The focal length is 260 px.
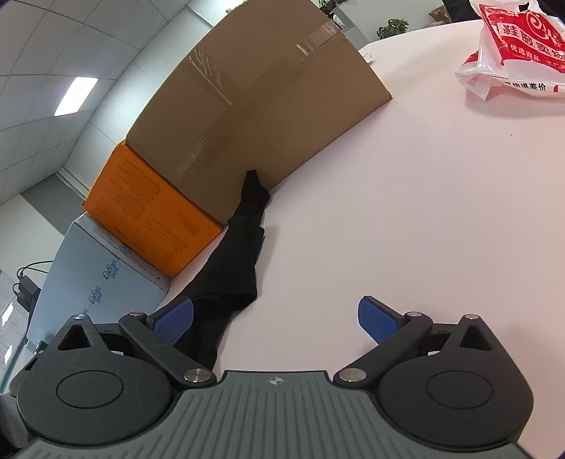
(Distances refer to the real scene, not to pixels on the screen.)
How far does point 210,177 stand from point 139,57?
13.445 ft

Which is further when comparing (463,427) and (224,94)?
(224,94)

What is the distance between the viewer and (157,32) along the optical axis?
2773mm

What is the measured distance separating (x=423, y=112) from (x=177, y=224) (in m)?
0.506

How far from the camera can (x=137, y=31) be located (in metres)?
2.316

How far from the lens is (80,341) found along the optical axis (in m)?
0.073

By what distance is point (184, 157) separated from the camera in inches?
18.09

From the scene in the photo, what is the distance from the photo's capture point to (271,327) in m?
0.251

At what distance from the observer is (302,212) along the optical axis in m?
0.355

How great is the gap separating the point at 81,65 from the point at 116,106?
1323mm

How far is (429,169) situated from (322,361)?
201mm

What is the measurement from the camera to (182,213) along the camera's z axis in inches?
20.96

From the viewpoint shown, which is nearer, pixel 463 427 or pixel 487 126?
pixel 463 427

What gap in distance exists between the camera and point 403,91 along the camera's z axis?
0.365 metres

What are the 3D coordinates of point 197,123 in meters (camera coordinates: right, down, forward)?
(-0.139, -0.199, 0.419)

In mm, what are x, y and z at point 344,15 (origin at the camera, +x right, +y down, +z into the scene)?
(748, -2445, 2076)

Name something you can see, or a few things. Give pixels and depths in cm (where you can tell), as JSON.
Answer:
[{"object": "red-and-white plastic bag", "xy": [519, 46]}, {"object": "orange box", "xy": [151, 212], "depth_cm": 52.2}, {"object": "grey-blue box", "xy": [102, 279], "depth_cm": 52.1}, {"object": "brown cardboard box", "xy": [254, 106], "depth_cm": 40.0}]

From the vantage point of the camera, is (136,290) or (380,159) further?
(136,290)
